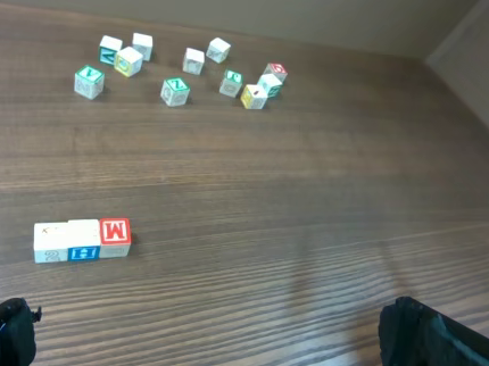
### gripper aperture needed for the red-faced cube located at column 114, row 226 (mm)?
28mm.

